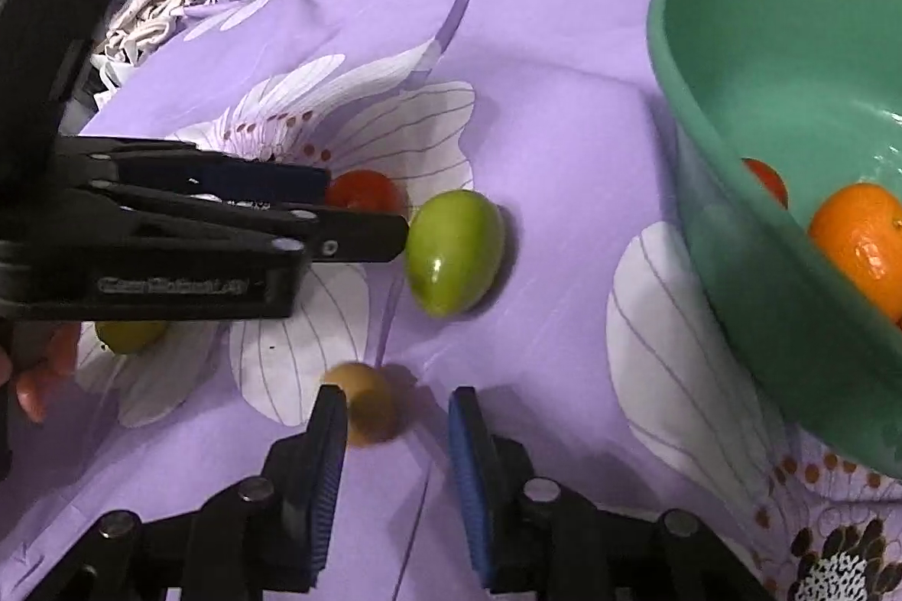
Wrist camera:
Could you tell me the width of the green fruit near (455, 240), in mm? about 31 mm
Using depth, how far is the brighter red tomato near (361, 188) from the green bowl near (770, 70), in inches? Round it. about 7 in
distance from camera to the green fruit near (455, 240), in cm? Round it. about 14 cm
